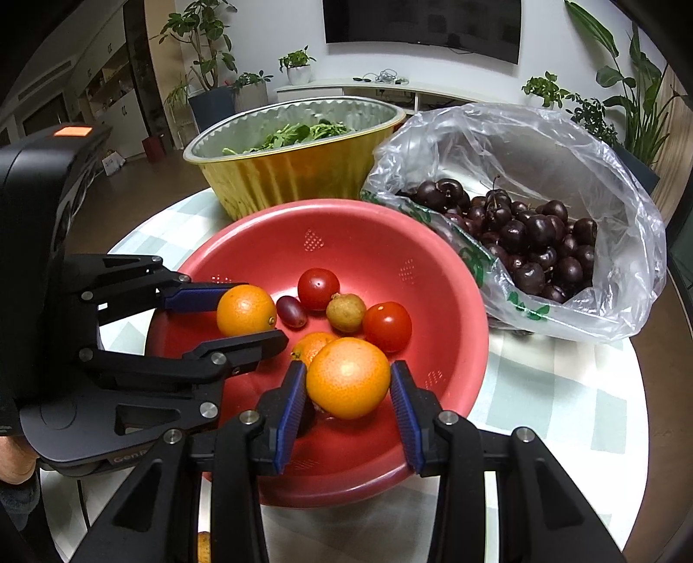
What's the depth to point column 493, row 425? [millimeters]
Around 139 mm
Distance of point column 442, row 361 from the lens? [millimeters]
Around 128 mm
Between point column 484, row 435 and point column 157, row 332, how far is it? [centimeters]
Around 17 cm
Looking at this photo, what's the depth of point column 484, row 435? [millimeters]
Around 68 mm
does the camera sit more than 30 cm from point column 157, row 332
No
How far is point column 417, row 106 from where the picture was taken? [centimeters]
Around 129 cm
